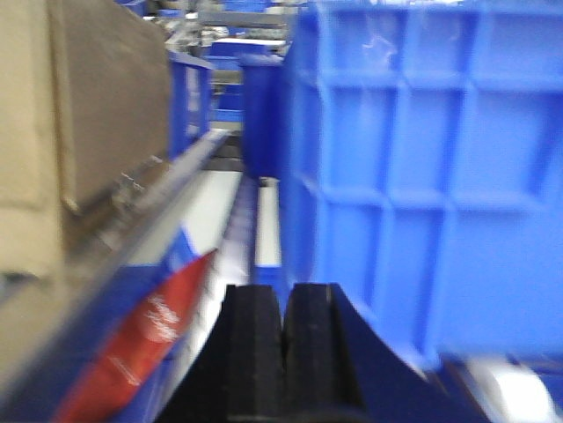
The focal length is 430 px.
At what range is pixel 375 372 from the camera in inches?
2.92

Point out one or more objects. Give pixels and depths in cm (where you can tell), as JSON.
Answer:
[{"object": "red packet", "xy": [133, 353]}, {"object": "blue bin", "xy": [422, 176], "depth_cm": 19.9}]

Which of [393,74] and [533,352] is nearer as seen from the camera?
[393,74]

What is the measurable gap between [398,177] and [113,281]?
22.7cm

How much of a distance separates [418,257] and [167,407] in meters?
0.167

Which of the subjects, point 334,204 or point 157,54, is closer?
point 334,204

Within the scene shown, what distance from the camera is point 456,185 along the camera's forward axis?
201 millimetres

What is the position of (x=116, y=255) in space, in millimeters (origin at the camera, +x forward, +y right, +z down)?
(322, -121, 43)

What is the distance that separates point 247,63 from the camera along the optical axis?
1.948ft

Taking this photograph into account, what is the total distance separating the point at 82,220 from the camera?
0.326 metres

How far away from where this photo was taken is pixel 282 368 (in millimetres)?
80

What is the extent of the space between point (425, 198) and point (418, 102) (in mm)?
44

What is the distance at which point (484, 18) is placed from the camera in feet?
0.580

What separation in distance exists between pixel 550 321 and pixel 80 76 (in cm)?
33.3

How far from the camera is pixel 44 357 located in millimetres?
228

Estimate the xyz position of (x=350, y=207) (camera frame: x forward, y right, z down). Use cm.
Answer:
(20.2, 3.2, 0.5)

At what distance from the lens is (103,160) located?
362 millimetres

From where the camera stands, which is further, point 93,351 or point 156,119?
point 156,119
